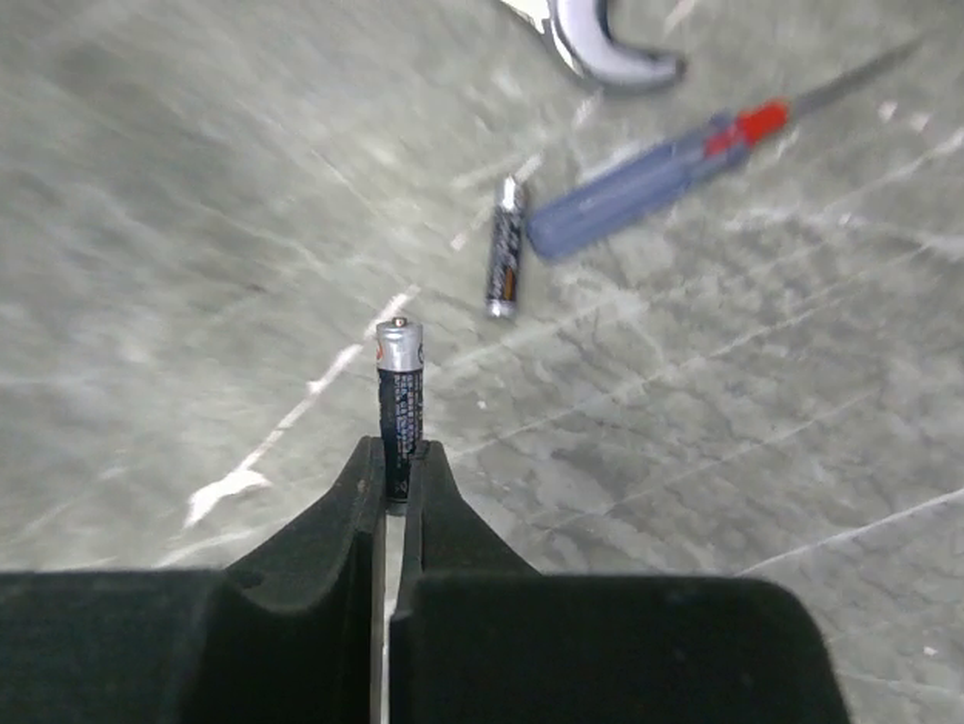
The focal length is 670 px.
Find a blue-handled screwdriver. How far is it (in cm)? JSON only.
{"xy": [645, 184], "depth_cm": 20.3}
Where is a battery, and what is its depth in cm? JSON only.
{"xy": [509, 201], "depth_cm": 20.9}
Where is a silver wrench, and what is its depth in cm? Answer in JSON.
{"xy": [626, 68], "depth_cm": 20.3}
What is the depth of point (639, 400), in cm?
22.1
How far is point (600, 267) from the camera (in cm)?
21.7
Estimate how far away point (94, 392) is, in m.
0.229
